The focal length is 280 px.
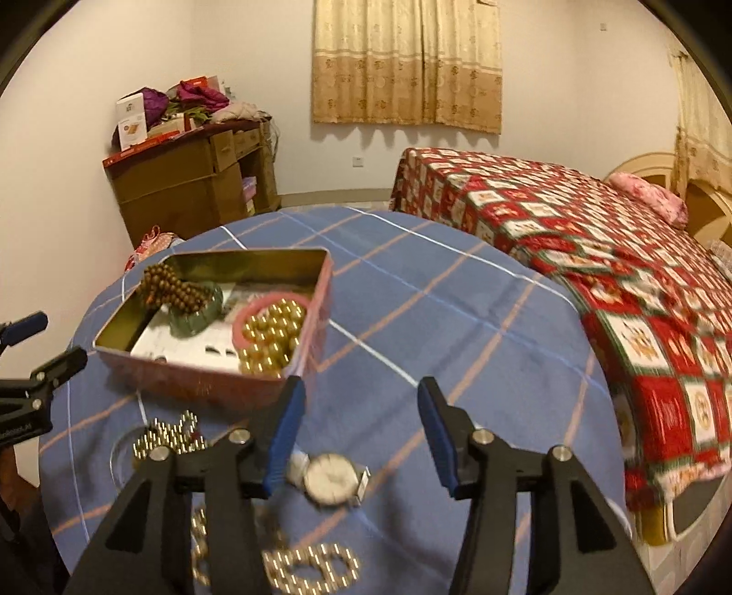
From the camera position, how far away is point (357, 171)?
208.8 centimetres

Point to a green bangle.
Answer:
(201, 316)

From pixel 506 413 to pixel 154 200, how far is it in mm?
1423

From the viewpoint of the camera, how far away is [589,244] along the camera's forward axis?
345 mm

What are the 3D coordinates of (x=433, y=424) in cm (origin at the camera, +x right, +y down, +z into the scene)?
(2.7, 4.0, 9.0)

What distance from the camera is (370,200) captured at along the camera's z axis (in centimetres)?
222.7

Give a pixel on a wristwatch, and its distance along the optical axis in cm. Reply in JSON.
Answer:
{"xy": [332, 478], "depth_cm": 13.5}

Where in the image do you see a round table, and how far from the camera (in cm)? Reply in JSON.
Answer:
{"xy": [481, 321], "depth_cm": 23.5}

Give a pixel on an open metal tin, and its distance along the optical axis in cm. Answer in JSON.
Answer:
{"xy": [316, 316], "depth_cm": 19.5}

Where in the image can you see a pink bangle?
(243,321)

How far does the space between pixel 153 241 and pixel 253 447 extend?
1.254m

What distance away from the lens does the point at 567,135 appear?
1.668 meters

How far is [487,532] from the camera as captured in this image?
40mm

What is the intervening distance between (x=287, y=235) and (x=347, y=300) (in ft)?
0.545

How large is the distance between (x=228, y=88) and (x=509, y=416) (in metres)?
2.377

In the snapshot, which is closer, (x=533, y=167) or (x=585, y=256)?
(x=585, y=256)

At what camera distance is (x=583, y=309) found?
0.874 feet

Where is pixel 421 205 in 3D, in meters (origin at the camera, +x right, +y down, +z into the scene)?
(0.256, -0.424, 1.041)

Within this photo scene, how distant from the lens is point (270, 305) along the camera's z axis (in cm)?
25.8

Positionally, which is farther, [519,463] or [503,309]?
[503,309]

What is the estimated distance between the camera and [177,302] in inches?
9.10

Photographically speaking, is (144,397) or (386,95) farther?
(386,95)
